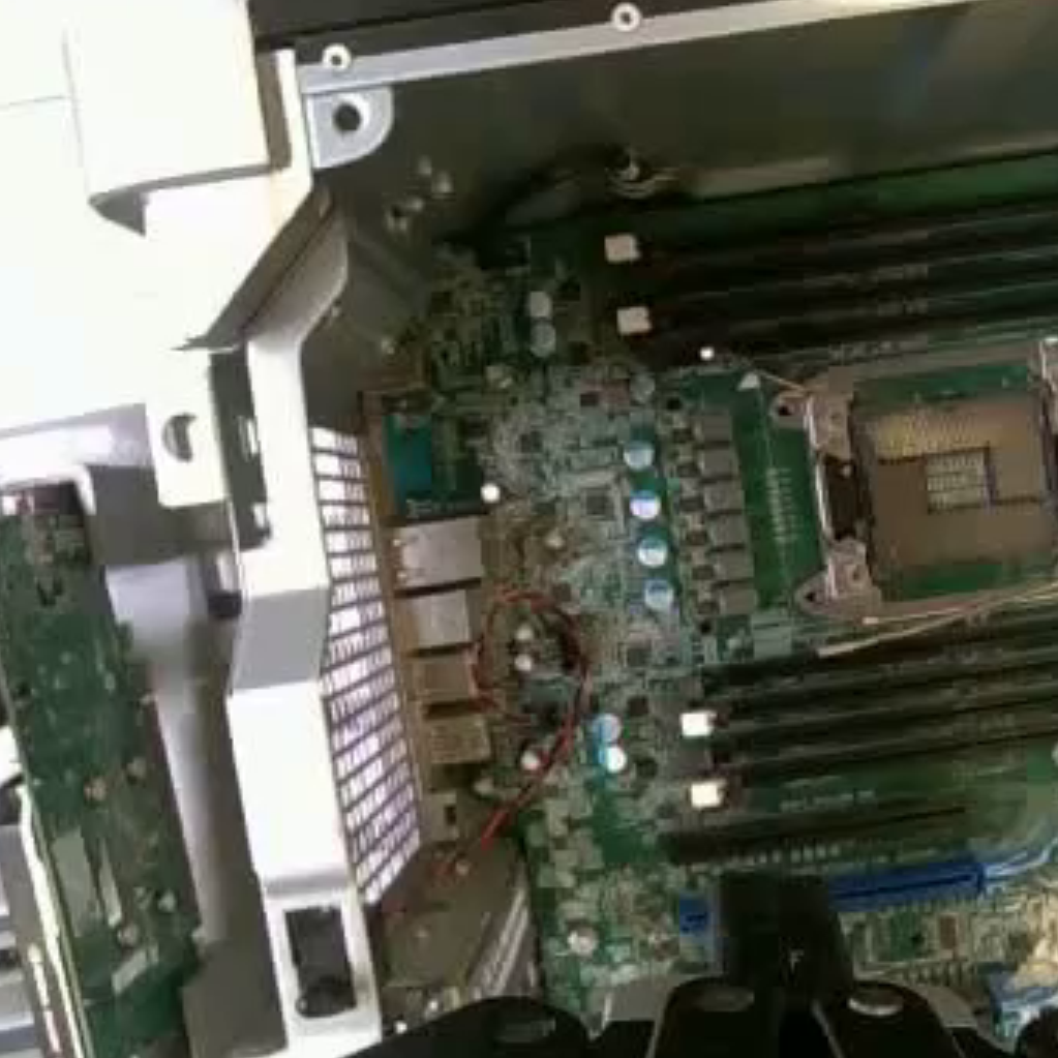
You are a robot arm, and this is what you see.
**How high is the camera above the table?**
375 mm

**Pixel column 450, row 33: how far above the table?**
163 mm

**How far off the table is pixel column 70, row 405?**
0 mm

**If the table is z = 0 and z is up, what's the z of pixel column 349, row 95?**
162 mm

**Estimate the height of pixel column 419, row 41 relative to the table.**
163 mm

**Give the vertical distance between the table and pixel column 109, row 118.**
164 mm

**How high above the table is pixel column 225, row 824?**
0 mm

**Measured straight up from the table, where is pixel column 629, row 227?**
20 mm

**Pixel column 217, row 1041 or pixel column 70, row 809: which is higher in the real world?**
Pixel column 70, row 809

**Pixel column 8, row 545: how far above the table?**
67 mm

